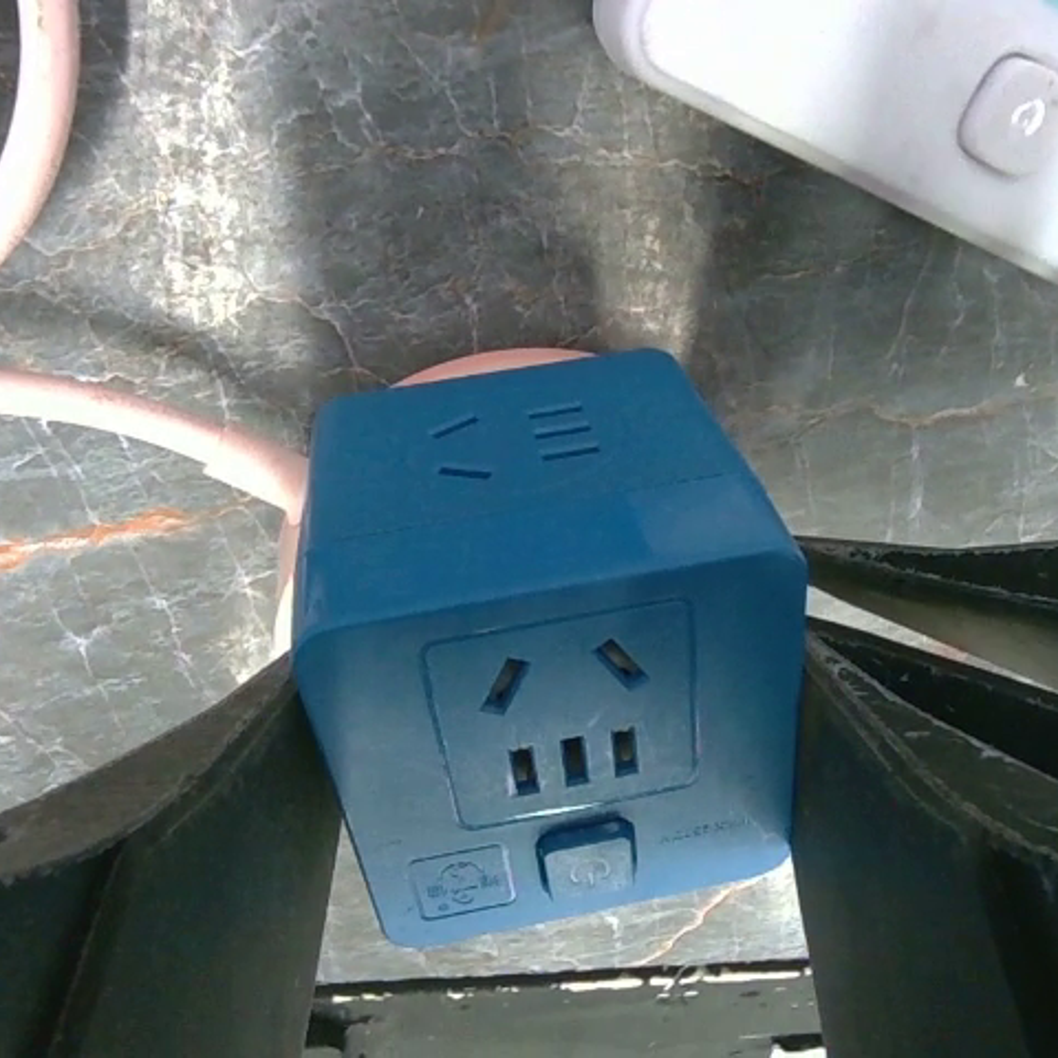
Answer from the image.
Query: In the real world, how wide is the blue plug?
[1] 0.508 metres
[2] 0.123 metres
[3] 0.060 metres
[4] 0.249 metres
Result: 3
